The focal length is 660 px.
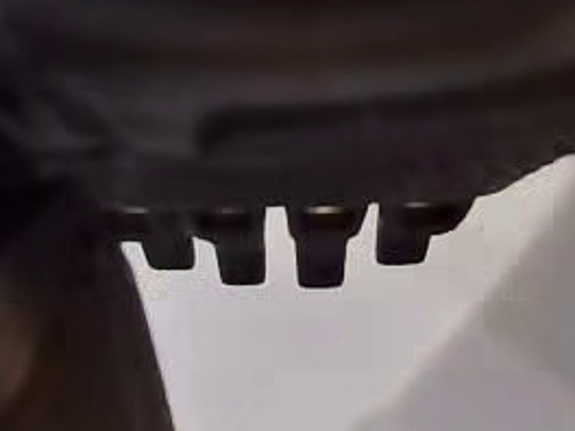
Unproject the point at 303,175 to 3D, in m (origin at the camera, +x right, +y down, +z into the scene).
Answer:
(0.002, -0.004, 0.079)

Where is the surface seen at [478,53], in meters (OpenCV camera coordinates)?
(0.016, -0.013, 0.062)

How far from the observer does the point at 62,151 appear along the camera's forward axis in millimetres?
65

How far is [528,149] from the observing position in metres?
0.073

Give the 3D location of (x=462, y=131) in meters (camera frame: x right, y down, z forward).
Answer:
(0.017, -0.008, 0.070)

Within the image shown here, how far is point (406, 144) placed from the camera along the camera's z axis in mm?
73

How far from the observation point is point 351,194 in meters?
0.083

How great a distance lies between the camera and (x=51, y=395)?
49 millimetres

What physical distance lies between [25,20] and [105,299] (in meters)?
0.024

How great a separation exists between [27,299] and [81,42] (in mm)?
23

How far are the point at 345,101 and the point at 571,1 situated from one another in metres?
0.020

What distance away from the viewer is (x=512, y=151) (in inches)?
2.87

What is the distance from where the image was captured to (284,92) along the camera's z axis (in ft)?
0.219

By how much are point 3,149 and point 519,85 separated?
0.153 feet

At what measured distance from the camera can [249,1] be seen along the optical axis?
58mm

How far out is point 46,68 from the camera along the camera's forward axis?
0.059 m
